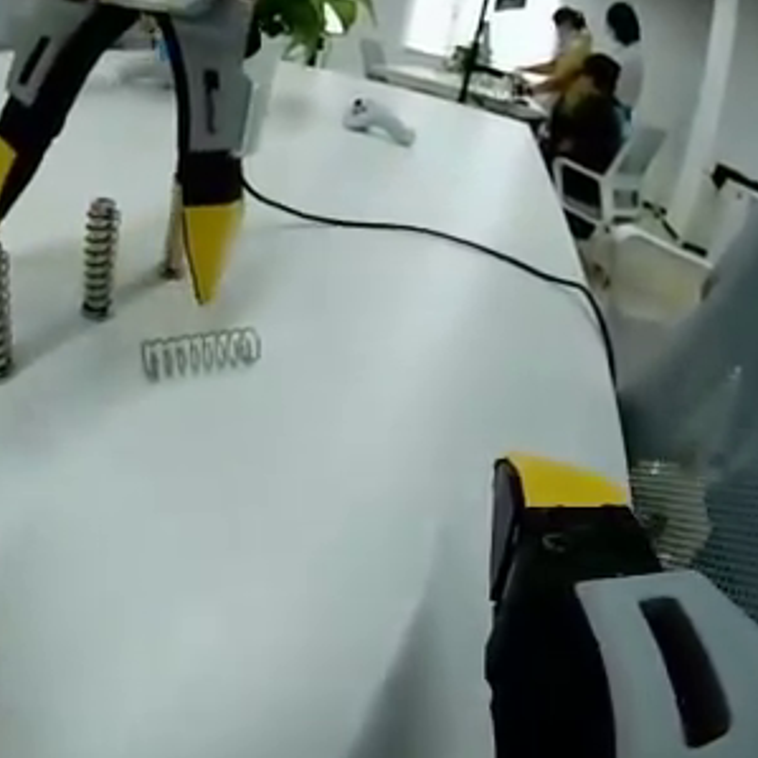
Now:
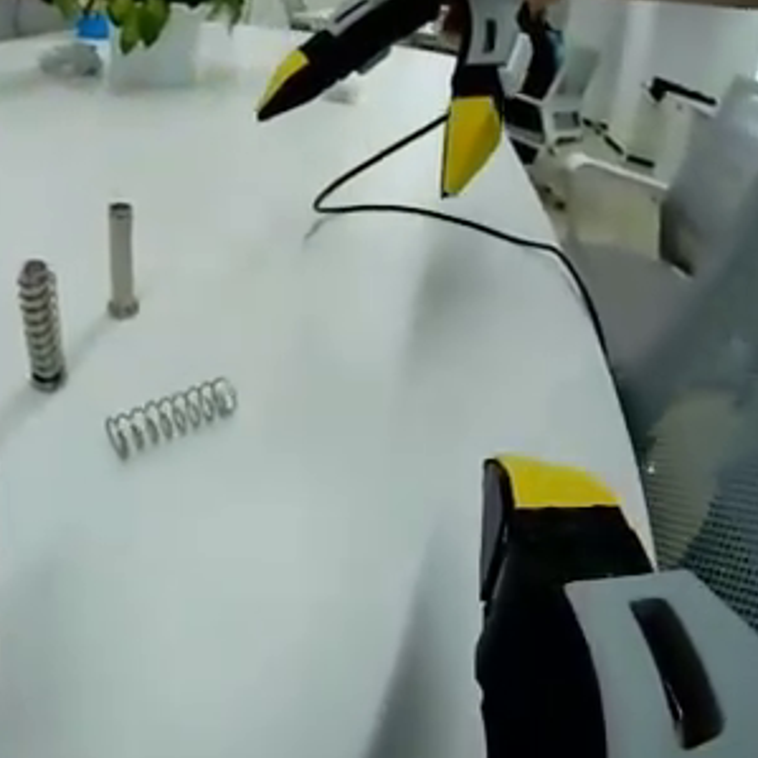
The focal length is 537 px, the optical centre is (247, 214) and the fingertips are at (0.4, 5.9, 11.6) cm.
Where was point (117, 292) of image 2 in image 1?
[169, 255]
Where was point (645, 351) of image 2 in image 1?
[650, 378]
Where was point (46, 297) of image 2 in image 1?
[110, 232]
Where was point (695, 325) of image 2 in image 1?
[699, 352]
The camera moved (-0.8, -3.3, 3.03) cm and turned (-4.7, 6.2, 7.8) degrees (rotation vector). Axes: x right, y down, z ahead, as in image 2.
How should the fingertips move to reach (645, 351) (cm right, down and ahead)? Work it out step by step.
Same point in image 1: (650, 378)
Lens distortion: too large to triangulate
Estimated depth: about 22.4 cm
Right of the camera: about 21.4 cm
Down from the camera: about 7.4 cm
Offset = (right, down, depth) - fingertips = (21.4, 7.4, 22.4) - (0.4, 5.9, 11.6) = (21.0, 1.5, 10.8) cm
Would the fingertips close on that exact spot? no
